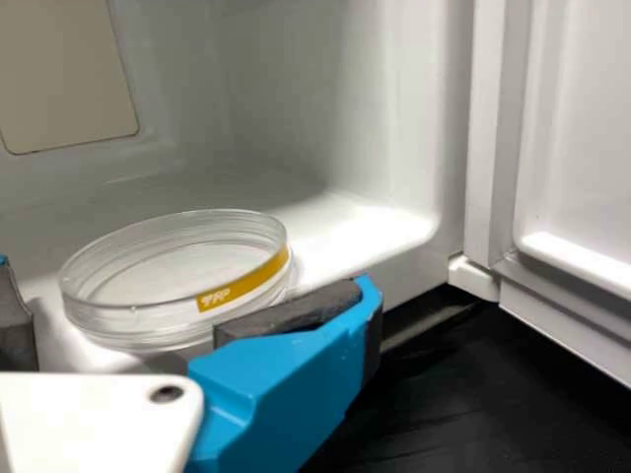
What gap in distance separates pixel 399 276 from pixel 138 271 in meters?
0.127

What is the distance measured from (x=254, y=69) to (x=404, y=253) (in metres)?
0.225

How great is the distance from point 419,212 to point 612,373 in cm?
11.0

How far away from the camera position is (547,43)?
156 mm

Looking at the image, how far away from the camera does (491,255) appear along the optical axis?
0.215 m

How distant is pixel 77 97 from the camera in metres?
0.374

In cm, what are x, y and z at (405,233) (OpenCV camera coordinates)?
(4.9, 0.0, 23.1)

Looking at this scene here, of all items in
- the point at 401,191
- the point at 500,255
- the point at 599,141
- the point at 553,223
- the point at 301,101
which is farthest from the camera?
the point at 301,101

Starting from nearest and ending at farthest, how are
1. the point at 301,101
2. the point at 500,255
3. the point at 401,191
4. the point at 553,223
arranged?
the point at 553,223, the point at 500,255, the point at 401,191, the point at 301,101

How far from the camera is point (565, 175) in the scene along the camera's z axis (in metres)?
0.167

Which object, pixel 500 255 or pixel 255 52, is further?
pixel 255 52

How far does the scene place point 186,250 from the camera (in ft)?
0.728

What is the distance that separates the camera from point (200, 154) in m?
0.439

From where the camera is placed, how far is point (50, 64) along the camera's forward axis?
35.7cm

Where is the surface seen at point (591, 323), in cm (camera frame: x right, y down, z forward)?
(10.6, 3.5, 16.9)

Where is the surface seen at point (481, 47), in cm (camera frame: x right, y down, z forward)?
(7.0, -7.6, 18.4)

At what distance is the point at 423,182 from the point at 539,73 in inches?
3.09

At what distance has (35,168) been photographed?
1.221 ft

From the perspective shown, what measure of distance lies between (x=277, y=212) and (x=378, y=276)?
95 millimetres

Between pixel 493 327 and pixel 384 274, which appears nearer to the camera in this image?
pixel 384 274

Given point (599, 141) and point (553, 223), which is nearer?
point (599, 141)

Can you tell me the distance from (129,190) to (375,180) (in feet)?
0.730

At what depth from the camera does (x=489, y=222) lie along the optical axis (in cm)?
20.9
